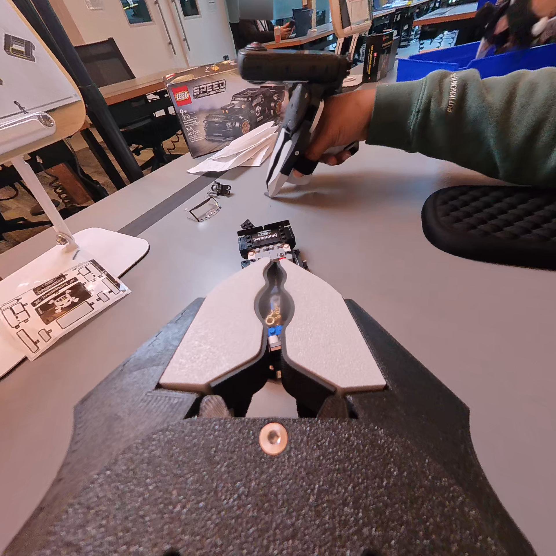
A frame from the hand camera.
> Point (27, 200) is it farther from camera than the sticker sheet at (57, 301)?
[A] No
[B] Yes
[B] Yes
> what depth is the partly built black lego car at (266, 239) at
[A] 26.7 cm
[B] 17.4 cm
[A] 26.7 cm
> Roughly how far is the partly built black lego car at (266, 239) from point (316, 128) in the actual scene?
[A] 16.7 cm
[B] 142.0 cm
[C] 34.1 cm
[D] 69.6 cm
[A] 16.7 cm
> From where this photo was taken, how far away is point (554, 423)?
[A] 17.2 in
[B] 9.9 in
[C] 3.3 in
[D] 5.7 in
[D] 5.7 in
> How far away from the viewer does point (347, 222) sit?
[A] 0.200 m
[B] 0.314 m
[B] 0.314 m
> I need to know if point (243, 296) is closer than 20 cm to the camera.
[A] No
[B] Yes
[B] Yes
